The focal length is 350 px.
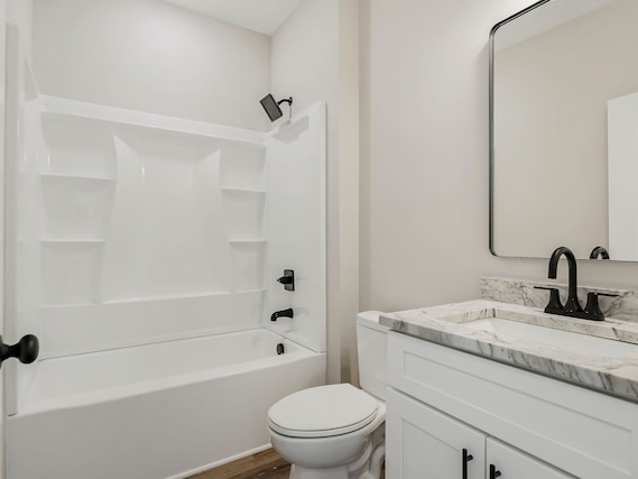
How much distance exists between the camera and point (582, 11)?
1239 millimetres

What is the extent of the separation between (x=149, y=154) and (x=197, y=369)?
155 centimetres

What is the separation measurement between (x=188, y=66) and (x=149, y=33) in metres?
0.31

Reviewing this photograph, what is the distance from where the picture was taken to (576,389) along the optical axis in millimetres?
727

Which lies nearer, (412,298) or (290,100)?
(412,298)

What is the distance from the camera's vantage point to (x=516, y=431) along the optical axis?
83 cm

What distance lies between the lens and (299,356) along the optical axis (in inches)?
84.2

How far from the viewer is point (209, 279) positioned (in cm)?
266

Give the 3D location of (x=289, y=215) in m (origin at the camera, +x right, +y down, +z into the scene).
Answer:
(-0.21, -0.17, 2.54)

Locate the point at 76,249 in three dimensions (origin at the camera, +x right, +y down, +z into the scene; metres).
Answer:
(-1.53, 0.06, 2.23)

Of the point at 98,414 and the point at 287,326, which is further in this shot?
the point at 287,326

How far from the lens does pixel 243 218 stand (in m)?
2.82

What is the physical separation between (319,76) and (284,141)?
1.77 feet

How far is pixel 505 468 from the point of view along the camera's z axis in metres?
0.85

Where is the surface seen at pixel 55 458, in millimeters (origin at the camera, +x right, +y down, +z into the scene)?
(-1128, 936, 1508)

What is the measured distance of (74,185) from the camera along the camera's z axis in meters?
2.21

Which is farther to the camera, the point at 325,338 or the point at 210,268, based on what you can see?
the point at 210,268

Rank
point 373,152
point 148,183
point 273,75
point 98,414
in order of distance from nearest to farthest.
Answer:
point 98,414, point 373,152, point 148,183, point 273,75

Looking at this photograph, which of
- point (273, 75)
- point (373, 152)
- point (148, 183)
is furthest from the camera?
point (273, 75)

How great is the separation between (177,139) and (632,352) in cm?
263

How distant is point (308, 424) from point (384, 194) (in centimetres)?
123

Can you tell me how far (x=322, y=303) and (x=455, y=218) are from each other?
939 mm

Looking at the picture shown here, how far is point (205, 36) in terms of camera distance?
105 inches
